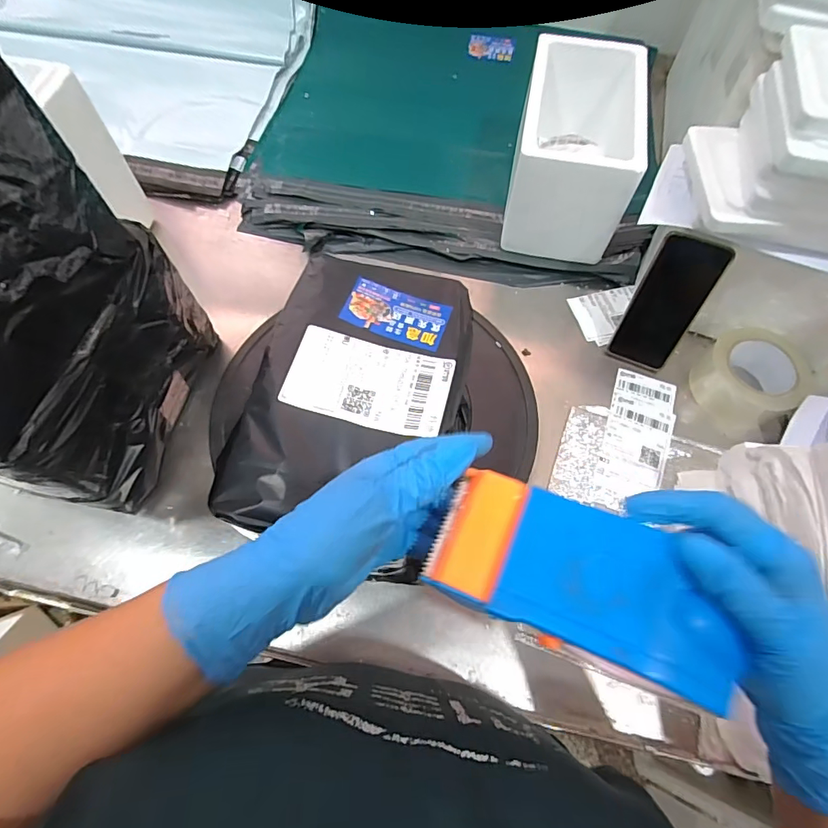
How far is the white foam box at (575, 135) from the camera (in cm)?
65.1
